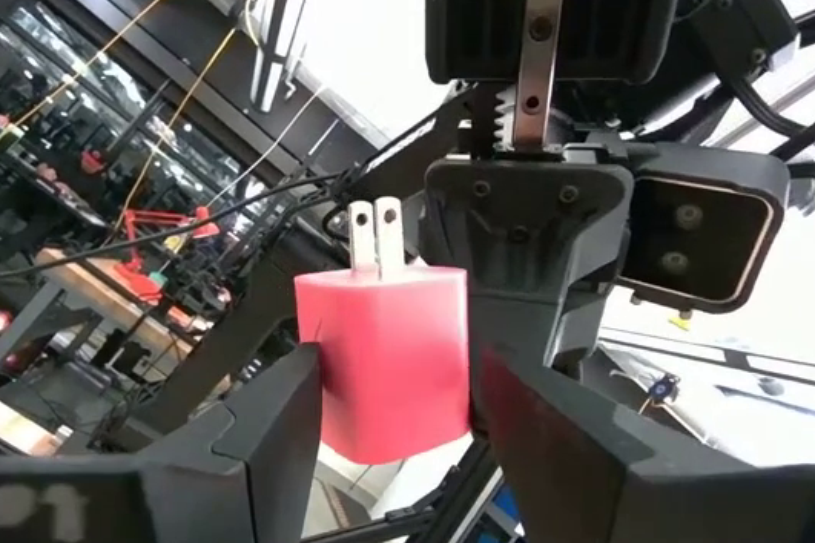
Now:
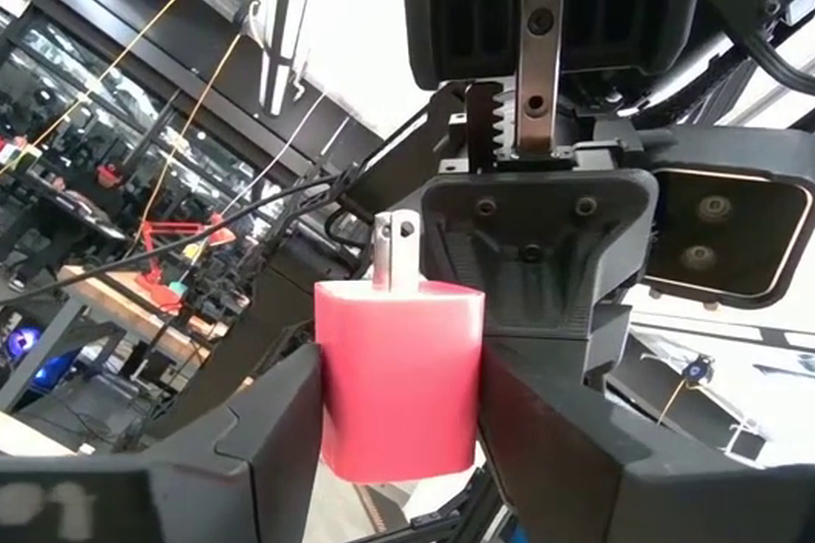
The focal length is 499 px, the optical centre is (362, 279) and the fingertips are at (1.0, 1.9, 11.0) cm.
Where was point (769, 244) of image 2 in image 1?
[735, 253]
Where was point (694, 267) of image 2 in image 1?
[669, 272]
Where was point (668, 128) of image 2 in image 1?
[652, 143]
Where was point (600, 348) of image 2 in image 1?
[575, 332]
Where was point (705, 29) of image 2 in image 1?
[696, 71]
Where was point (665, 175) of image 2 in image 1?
[647, 183]
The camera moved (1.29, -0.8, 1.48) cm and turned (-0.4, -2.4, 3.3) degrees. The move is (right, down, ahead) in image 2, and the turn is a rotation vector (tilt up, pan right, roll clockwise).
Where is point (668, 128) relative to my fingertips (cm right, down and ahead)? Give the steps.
Same point in image 1: (652, 143)
Lens distortion: small
Without the rotation = (652, 143) rotated by (0.4, 2.4, -3.3) degrees = (673, 118)
Shift in y = 118 - 128 = -10 px
Pixels from centre = 118 - 279 = -161 px
Depth = (focal length * move down - pixels from centre * move ahead) / shift = (499 * (-0.8) - (-161) * 1.48) / (-10) = (-399.2 - (-238.28)) / (-10) = -160.92 / (-10) = 16.1 cm
Right of the camera ≈ 10.0 cm
Down from the camera ≈ -5.0 cm
From the fingertips = (right, down, depth) - fingertips = (10.0, -5.0, 16.1) - (1.0, 1.9, 11.0) = (9.0, -6.9, 5.1) cm
Between the fingers? no
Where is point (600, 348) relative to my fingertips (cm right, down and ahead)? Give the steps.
Same point in image 1: (575, 332)
Lens distortion: small
Without the rotation = (575, 332) rotated by (0.4, 2.4, -3.3) degrees = (603, 316)
Shift in y = 316 - 348 = -32 px
Pixels from centre = 316 - 279 = 37 px
Depth = (focal length * move down - pixels from centre * move ahead) / shift = (499 * (-0.8) - 37 * 1.48) / (-32) = (-399.2 - 54.76) / (-32) = -453.96 / (-32) = 14.2 cm
Right of the camera = (x - centre x) * depth / focal length = (600 - 362) * 14.2 / 499 = 6.8 cm
Down from the camera = (y - centre y) * depth / focal length = (348 - 279) * 14.2 / 499 = 2.0 cm
From the fingertips = (right, down, depth) - fingertips = (6.8, 2.0, 14.2) - (1.0, 1.9, 11.0) = (5.8, 0.1, 3.2) cm
Between the fingers? no
